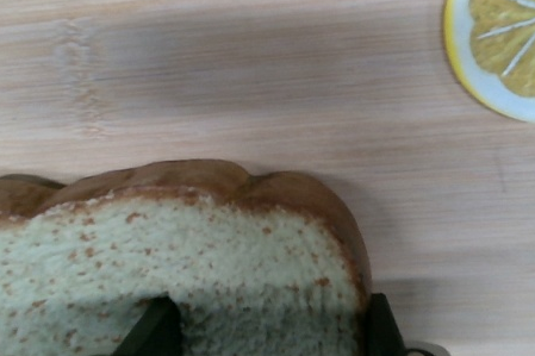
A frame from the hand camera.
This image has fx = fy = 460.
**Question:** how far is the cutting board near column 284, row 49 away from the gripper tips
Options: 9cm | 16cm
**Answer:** 9cm

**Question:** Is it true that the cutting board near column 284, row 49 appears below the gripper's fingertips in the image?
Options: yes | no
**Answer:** no

